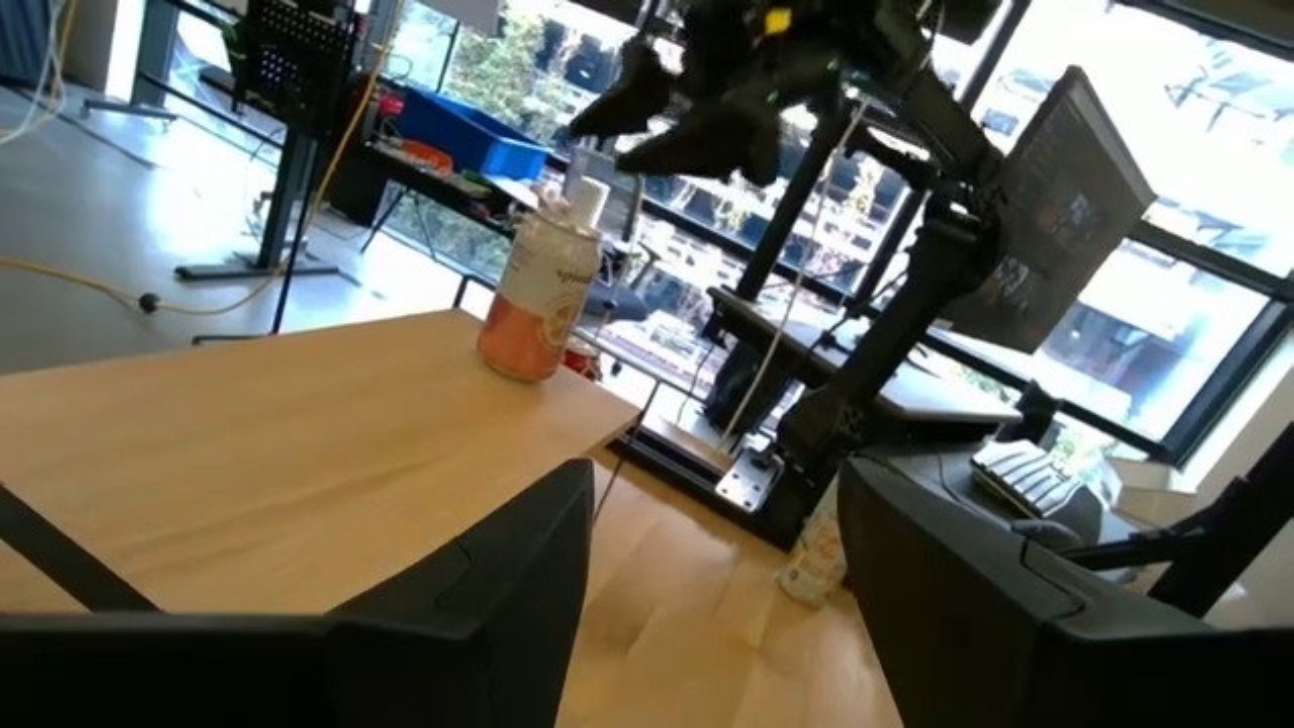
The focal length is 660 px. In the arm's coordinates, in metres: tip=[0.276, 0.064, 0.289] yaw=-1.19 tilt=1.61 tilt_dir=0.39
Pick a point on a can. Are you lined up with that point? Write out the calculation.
Can: at (555, 259)
Going straight down, the gripper lands: below the image
Offset right in the image ≈ -0.067 m
Offset up in the image ≈ 0.367 m
Image right, in the arm's axes = (cos(yaw), sin(yaw)) = (cos(-1.19), sin(-1.19)) = (0.372, -0.928)
Image up, in the arm's axes = (-sin(yaw), cos(yaw)) = (0.928, 0.372)
Move = offset right · image right + offset up · image up = -0.067 · (0.372, -0.928) + 0.367 · (0.928, 0.372) = (0.316, 0.199) m
Target = tip + move = (0.276, 0.064) + (0.316, 0.199) = (0.592, 0.263) m
Distance to move = √(0.316² + 0.199²) = 0.373 m
Lined up (within 0.02 m)? 0.373 ≥ 0.02, so no
